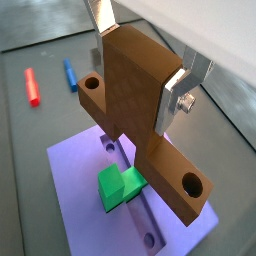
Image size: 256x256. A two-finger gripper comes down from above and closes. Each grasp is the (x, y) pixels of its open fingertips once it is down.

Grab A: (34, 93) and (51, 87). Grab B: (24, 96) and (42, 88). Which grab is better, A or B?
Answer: B

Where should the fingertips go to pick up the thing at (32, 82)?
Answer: [[24, 91], [41, 85]]

